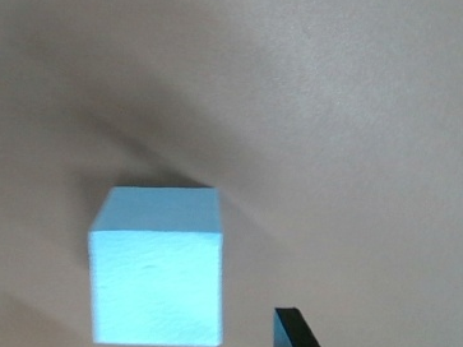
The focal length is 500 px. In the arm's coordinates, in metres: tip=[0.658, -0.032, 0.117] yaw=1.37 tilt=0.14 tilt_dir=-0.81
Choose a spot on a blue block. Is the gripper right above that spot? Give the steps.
Blue block: pixel (156, 237)
Spot straight below the gripper: (147, 238)
Gap right in the picture ≈ 0.004 m
Gap up in the picture ≈ 0.000 m
Picture right, in the arm's axes = (cos(yaw), sin(yaw)) = (cos(1.37), sin(1.37)) = (0.199, 0.980)
Picture up, in the arm's axes = (-sin(yaw), cos(yaw)) = (-0.980, 0.199)
Move = gap right × picture right + gap up × picture up = 0.004 × (0.199, 0.980) + 0.000 × (-0.980, 0.199) = (0.001, 0.004) m
Goal = tip + move = (0.658, -0.032) + (0.001, 0.004) = (0.659, -0.028) m
Length of the move = √(0.001² + 0.004²) = 0.004 m
Lined up (within 0.02 m)? 0.004 < 0.02, so yes
